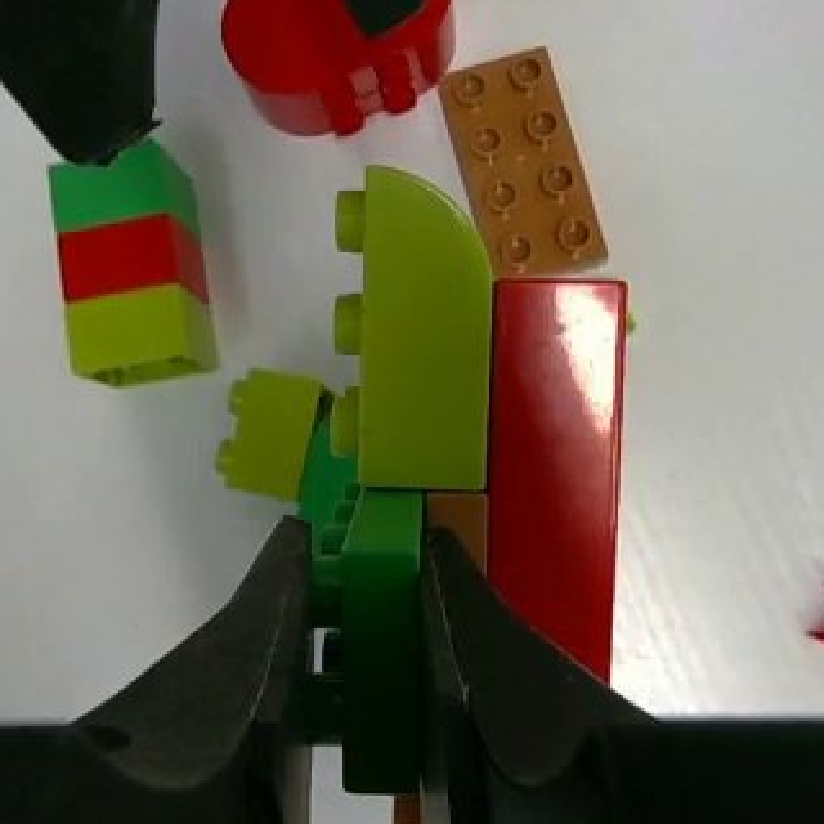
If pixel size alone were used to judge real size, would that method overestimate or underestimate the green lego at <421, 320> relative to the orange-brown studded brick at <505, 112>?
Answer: overestimate
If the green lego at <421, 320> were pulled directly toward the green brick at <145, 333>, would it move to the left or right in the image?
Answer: left
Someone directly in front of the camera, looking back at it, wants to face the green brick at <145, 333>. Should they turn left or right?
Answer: right
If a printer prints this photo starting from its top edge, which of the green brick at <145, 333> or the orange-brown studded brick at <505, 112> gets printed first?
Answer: the orange-brown studded brick
